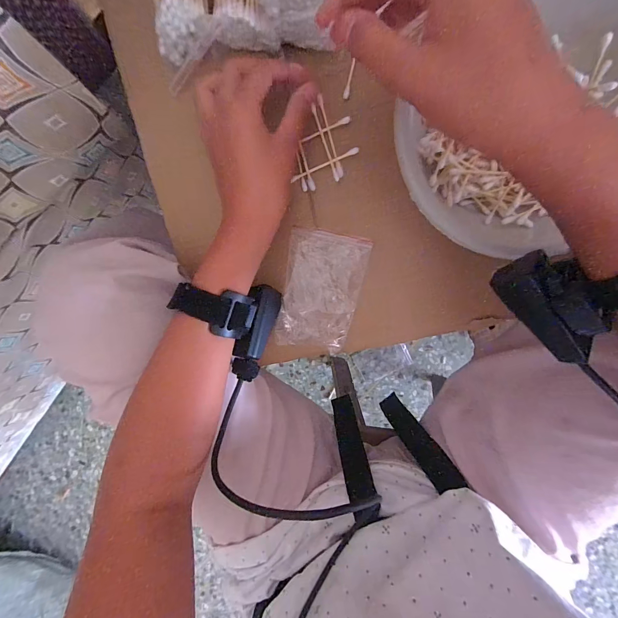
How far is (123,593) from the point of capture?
0.617 feet

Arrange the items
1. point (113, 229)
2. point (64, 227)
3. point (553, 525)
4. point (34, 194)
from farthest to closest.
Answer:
point (113, 229) → point (64, 227) → point (34, 194) → point (553, 525)

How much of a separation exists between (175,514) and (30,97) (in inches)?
13.71

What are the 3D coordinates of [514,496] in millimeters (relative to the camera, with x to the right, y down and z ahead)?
(189, 172, 293)

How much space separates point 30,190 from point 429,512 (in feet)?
1.70

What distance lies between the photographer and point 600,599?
0.81m

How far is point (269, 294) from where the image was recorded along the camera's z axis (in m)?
0.30

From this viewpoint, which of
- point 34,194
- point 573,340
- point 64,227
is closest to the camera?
point 573,340

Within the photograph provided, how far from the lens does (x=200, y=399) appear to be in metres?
0.25

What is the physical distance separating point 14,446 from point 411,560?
94.2 cm

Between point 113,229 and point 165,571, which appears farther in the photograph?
point 113,229

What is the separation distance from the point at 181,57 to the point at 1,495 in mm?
1188

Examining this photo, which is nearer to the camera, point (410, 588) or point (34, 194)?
point (410, 588)

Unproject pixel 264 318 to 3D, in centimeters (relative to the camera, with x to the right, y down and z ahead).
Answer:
(-4.1, 0.9, 29.7)

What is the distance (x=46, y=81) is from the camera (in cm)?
25.8

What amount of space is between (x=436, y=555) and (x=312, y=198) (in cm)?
31.7

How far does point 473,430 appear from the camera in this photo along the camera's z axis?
334 millimetres

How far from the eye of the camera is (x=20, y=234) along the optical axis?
38.2cm

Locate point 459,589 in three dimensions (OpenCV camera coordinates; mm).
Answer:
(105, 196, 223)

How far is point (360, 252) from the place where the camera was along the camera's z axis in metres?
0.31

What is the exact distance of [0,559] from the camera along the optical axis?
0.76 meters

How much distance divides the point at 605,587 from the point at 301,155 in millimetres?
1235

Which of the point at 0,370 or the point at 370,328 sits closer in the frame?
the point at 370,328
